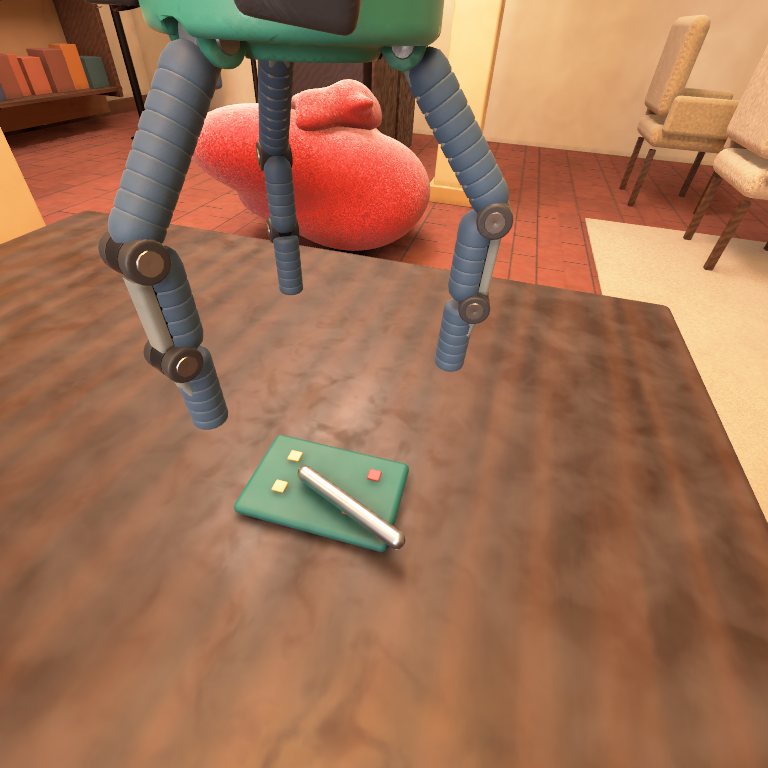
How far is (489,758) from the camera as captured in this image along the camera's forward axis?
223 millimetres

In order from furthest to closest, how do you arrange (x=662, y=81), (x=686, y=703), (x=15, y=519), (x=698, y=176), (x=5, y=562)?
(x=698, y=176), (x=662, y=81), (x=15, y=519), (x=5, y=562), (x=686, y=703)

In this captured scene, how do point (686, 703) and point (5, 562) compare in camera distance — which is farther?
point (5, 562)

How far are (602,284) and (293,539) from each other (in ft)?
7.891

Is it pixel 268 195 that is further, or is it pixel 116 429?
pixel 116 429

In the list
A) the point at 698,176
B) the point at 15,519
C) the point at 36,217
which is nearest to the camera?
the point at 15,519

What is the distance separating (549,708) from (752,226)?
4150 millimetres

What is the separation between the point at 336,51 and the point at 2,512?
1.245 ft

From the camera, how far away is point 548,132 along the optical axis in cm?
482.4

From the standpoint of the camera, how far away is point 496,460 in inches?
14.83

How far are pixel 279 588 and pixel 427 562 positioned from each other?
0.335 feet

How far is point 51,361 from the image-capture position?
45.1 cm

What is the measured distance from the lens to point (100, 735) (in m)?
0.223

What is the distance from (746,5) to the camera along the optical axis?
384.5 cm

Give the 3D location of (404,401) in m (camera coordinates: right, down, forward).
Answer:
(0.020, 0.017, 0.429)

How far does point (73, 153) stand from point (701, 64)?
593.0 cm

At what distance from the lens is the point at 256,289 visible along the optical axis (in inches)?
23.15

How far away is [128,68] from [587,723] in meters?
5.429

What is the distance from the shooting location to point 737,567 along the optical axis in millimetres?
311

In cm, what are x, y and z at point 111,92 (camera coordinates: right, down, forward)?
(-279.2, -298.6, 440.0)

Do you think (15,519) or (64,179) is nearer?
(15,519)

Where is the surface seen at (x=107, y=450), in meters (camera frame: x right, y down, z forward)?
(-0.235, 0.057, 0.365)

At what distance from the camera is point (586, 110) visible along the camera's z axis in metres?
4.612
